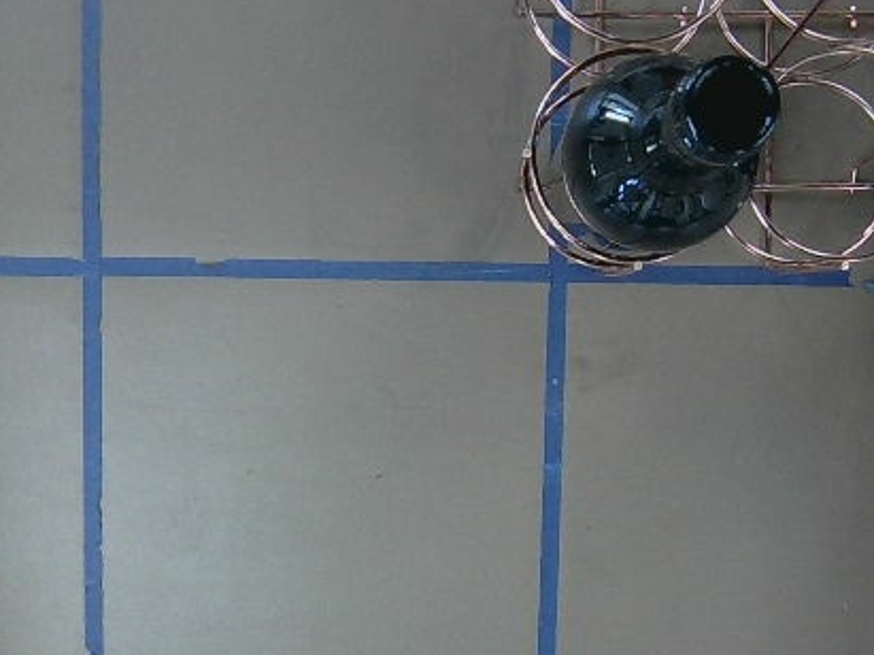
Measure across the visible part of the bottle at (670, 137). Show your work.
Physical size ≈ 6.9 cm
Edges: (670, 56), (670, 252)
Apparent size = 252 - 56 = 196 px
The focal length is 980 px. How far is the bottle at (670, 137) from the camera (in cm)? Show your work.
Distance from the camera = focal length · physical size / apparent size = 980 · 6.9 / 196 = 34.5 cm
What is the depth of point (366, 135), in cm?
51.2
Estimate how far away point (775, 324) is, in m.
0.52
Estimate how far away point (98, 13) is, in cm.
50.6
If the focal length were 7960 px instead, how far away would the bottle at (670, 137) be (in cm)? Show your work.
Distance from the camera = focal length · physical size / apparent size = 7960 · 6.9 / 196 = 280.2 cm
